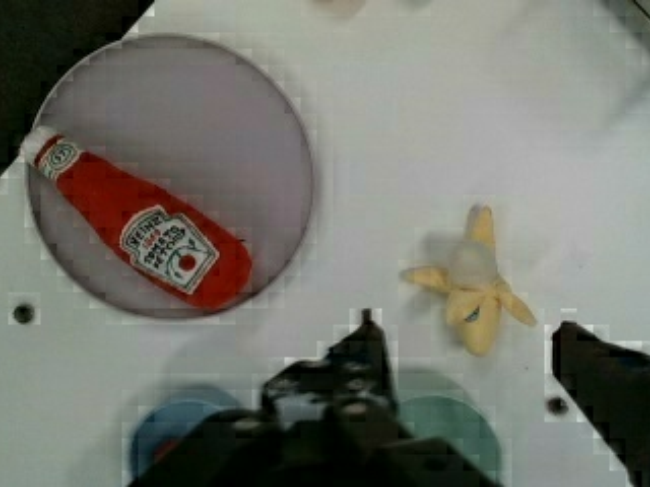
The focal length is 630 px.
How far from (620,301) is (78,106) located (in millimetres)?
497

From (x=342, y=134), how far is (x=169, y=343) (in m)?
0.240

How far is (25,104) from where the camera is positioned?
1.347 m

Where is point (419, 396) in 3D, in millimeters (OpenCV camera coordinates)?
(83, 134, 548)

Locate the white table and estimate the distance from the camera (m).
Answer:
(539, 153), 0.548 m

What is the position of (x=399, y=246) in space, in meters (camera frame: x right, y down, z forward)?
(0.066, 0.003, 0.553)

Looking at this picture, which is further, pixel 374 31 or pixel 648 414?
pixel 374 31

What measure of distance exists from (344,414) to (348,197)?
0.459 m

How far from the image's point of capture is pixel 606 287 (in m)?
0.540

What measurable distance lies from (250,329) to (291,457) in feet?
1.488

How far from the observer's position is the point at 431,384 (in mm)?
548

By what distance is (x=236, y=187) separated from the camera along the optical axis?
545 millimetres

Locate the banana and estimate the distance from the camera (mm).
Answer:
(474, 283), 535 mm

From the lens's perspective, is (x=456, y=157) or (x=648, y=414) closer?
(x=648, y=414)

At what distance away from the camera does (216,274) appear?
0.511 metres

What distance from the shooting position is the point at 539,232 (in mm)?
546

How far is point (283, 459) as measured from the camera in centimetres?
10.5

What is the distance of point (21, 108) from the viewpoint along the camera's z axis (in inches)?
53.06
